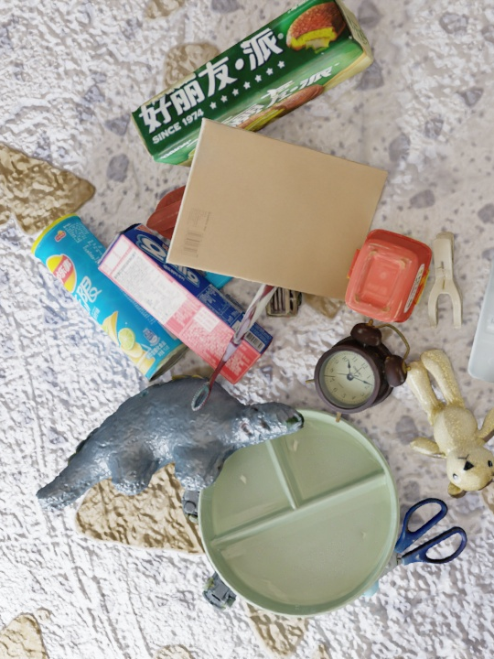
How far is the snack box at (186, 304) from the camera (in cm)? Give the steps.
Edge pixels: (114, 239), (253, 364)
Actual size across the view ≈ 21.1 cm
Size in pixels = sqrt((253 - 114)^2 + (364 - 239)^2) = 187 px
Focal length ≈ 840 px
Distance from the camera = focal length * actual size / size in pixels = 840 * 21.1 / 187 = 94.8 cm
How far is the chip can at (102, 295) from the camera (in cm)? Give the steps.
Edge pixels: (47, 226), (172, 364)
Actual size across the view ≈ 21.9 cm
Size in pixels = sqrt((172 - 47)^2 + (364 - 226)^2) = 186 px
Distance from the camera = focal length * actual size / size in pixels = 840 * 21.9 / 186 = 98.9 cm
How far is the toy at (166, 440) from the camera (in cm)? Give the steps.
Edge pixels: (38, 497), (302, 418)
Actual size across the view ≈ 31.4 cm
Size in pixels = sqrt((302 - 38)^2 + (497 - 418)^2) = 276 px
Distance from the camera = focal length * actual size / size in pixels = 840 * 31.4 / 276 = 95.6 cm
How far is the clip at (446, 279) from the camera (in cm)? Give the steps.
Edge pixels: (453, 234), (453, 326)
Actual size across the view ≈ 9.6 cm
Size in pixels = 326 - 234 = 92 px
Distance from the camera = focal length * actual size / size in pixels = 840 * 9.6 / 92 = 87.7 cm
